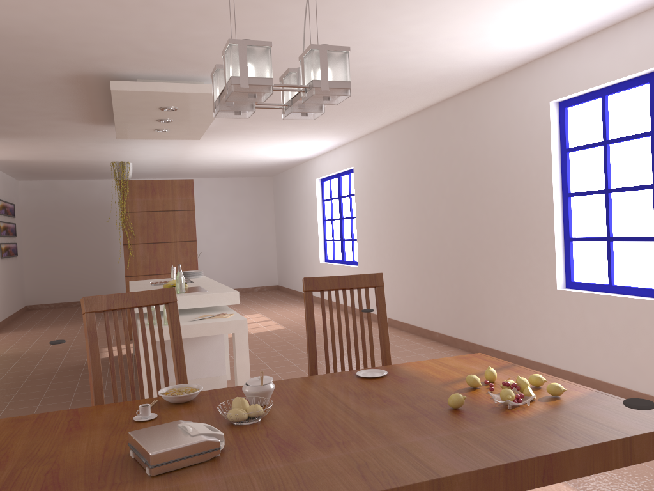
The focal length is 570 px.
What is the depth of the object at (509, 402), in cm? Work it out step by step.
Endpoints: (488, 393), (536, 397)
Real size ≈ 13.2 cm
Size in the image = √((536 − 488)² + (397 − 393)²) = 48 px
Depth = focal length × real size / size in the image = 570 × 13.2 / 48 = 156.8 cm
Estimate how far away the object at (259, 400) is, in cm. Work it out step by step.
Endpoints: (218, 410), (272, 405)
Real size ≈ 15.0 cm
Size in the image = √((272 − 218)² + (410 − 405)²) = 54 px
Depth = focal length × real size / size in the image = 570 × 15.0 / 54 = 158.3 cm
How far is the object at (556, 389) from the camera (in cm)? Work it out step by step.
Endpoints: (546, 389), (566, 389)
Real size ≈ 5.7 cm
Size in the image = 566 − 546 = 20 px
Depth = focal length × real size / size in the image = 570 × 5.7 / 20 = 162.4 cm
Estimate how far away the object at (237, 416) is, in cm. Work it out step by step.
Endpoints: (226, 416), (248, 414)
Real size ≈ 5.7 cm
Size in the image = √((248 − 226)² + (416 − 414)²) = 22 px
Depth = focal length × real size / size in the image = 570 × 5.7 / 22 = 147.7 cm
